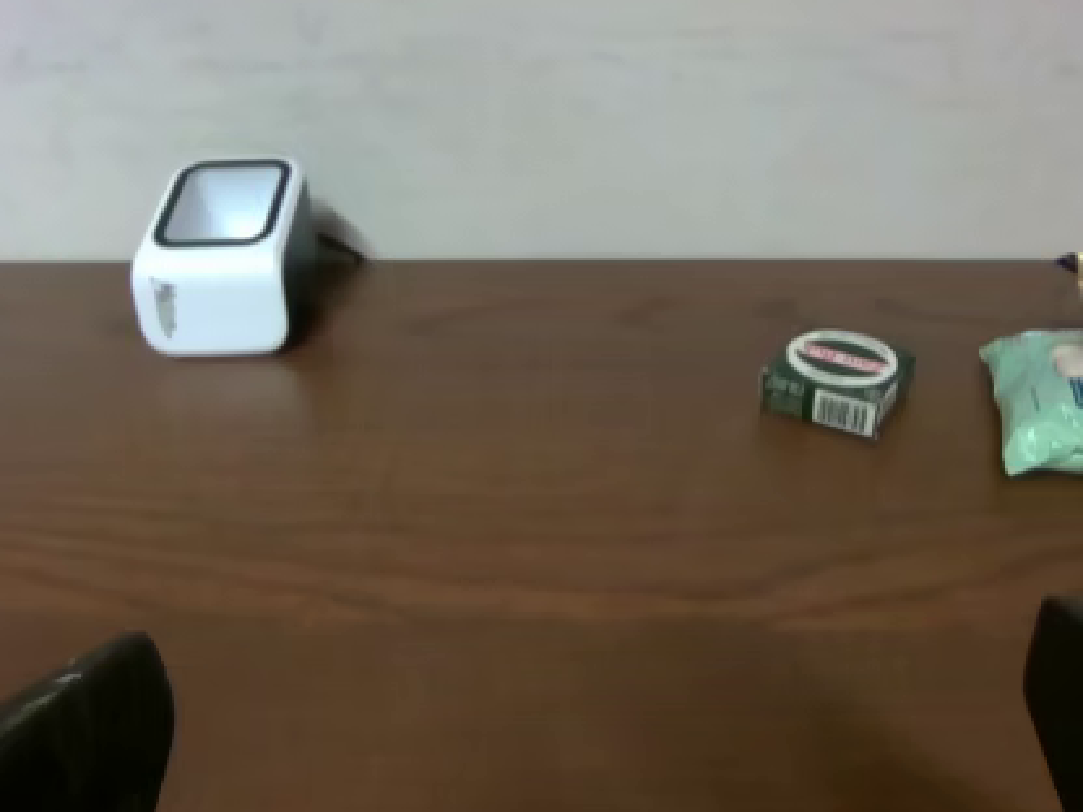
Quick one: in the image, is the small dark green box at pixel (834, 383) right of the pale green packet at pixel (1079, 428) or left of it?
A: right
B: left
Answer: B
if the fingers only open to 2.8 cm, is the small dark green box at pixel (834, 383) too wide for them?
A: No
B: Yes
Answer: B
